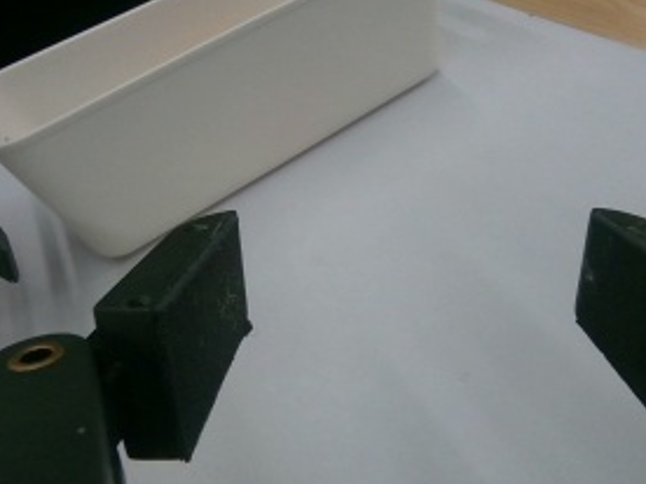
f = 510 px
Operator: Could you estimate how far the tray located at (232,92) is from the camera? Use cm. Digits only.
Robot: 29.3
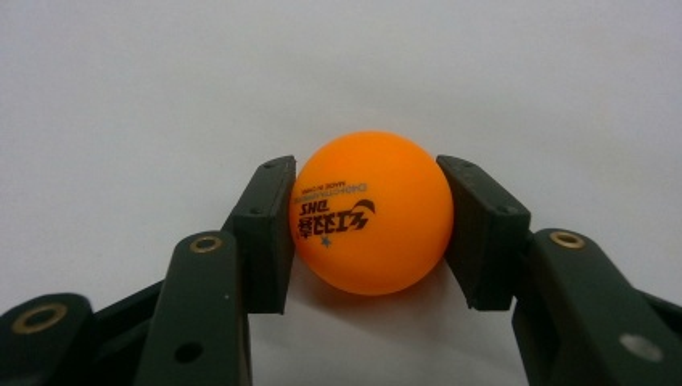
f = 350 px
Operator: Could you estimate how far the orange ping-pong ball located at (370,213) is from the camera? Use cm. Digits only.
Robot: 6.3
